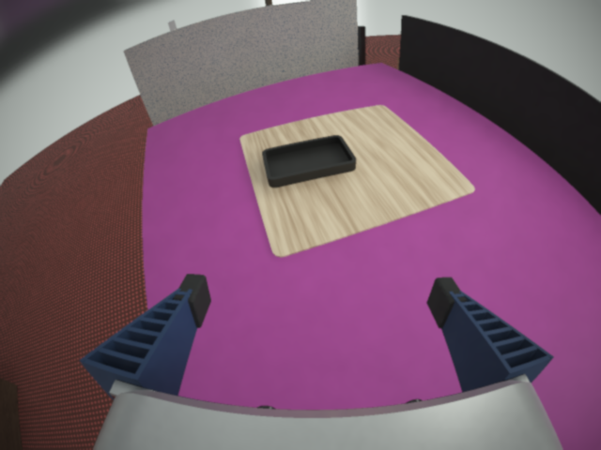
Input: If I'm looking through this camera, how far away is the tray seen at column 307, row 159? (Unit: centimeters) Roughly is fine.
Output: About 40 centimetres.
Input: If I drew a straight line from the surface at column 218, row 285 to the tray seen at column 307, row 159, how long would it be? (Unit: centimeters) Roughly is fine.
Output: About 22 centimetres.
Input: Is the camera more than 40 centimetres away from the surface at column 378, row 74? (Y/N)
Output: Y.
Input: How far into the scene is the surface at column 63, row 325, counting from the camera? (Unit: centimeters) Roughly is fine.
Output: About 114 centimetres.
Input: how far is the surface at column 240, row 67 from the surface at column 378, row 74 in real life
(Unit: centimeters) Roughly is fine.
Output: About 40 centimetres.
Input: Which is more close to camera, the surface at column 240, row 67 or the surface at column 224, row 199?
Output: The surface at column 224, row 199.
